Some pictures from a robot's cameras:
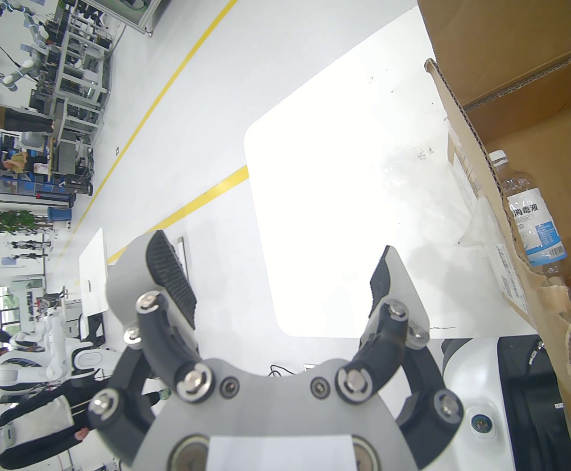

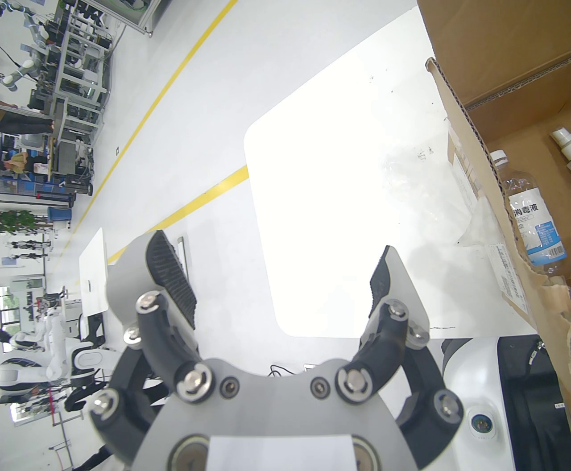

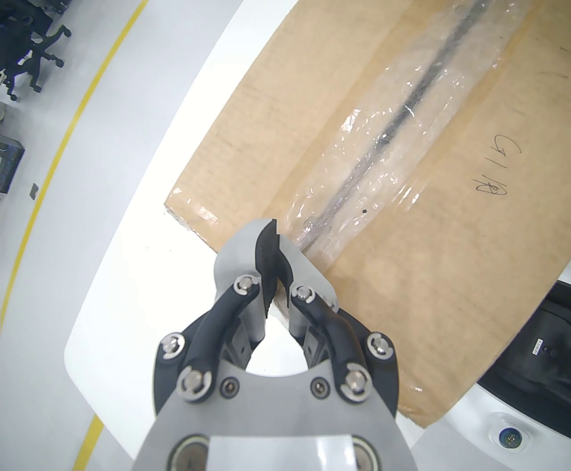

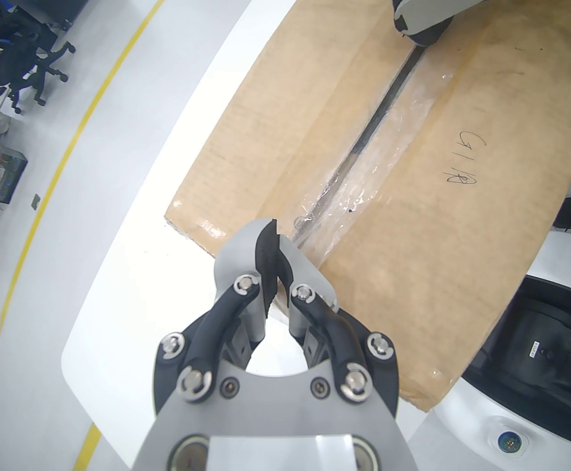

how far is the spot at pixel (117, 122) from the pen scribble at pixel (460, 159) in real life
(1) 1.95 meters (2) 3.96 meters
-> (1)
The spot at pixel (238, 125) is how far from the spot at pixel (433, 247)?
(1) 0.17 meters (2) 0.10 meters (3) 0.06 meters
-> (1)
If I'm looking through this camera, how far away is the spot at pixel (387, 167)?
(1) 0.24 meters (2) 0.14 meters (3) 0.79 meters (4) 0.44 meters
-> (2)
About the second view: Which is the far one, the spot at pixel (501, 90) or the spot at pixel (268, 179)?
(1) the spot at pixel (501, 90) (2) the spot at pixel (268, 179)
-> (2)
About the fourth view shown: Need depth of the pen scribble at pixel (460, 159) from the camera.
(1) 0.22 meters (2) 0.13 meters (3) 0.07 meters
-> (2)
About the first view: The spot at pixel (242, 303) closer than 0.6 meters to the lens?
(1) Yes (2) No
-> (2)
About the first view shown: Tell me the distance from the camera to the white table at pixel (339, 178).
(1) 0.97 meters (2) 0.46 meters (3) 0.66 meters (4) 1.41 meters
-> (2)
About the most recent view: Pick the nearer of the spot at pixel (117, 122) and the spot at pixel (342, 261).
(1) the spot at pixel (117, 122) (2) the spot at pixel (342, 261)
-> (2)
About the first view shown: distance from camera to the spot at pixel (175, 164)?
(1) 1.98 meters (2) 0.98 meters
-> (1)
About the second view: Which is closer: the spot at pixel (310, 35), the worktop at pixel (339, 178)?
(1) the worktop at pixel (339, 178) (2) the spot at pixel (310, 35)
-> (1)
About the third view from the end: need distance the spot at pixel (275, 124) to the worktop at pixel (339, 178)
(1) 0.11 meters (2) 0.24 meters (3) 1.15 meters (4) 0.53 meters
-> (2)
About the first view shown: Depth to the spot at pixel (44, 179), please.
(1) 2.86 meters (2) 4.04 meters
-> (2)
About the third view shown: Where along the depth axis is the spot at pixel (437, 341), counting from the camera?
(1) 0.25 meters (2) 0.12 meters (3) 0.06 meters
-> (2)
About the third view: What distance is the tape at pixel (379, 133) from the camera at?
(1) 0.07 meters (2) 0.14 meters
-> (2)
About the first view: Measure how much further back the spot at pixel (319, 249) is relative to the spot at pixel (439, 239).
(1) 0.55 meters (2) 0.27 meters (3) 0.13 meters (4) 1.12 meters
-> (3)
